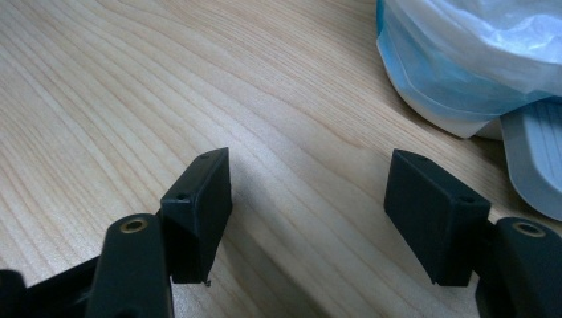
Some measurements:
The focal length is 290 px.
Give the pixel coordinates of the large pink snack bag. no large pink snack bag visible
